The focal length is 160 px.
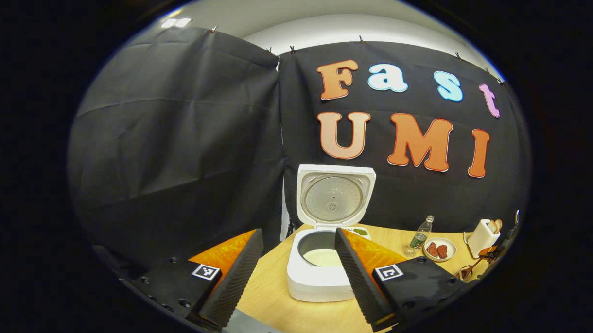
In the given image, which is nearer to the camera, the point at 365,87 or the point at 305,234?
the point at 305,234

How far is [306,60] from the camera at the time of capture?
89.7cm

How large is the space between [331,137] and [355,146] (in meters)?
0.169

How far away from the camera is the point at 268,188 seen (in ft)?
3.369

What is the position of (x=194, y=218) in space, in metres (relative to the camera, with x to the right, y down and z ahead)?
(-0.486, 0.279, 0.581)

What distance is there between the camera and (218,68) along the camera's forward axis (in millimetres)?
598

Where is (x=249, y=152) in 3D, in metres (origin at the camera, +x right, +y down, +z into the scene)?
(-0.274, -0.092, 0.874)

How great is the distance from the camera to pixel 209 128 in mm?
636

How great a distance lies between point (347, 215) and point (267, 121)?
81.7cm

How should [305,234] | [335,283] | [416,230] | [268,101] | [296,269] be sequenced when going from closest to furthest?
[335,283] → [296,269] → [305,234] → [416,230] → [268,101]

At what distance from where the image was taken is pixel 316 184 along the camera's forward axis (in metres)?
0.448

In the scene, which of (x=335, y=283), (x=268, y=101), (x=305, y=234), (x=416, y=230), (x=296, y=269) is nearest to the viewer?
(x=335, y=283)

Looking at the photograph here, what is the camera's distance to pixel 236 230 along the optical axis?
79.7 cm

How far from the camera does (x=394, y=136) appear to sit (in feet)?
2.270

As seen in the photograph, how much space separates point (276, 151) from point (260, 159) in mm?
167

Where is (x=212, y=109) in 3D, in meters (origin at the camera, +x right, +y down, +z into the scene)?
(-0.414, -0.319, 0.634)

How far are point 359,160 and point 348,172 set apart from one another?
0.480 m

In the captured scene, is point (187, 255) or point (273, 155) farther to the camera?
point (273, 155)

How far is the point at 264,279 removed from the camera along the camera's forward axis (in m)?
0.375

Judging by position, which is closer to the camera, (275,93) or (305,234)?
(305,234)

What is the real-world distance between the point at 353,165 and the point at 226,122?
75.5 centimetres

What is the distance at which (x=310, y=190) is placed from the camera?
459 millimetres

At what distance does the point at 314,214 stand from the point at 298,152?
0.661 m
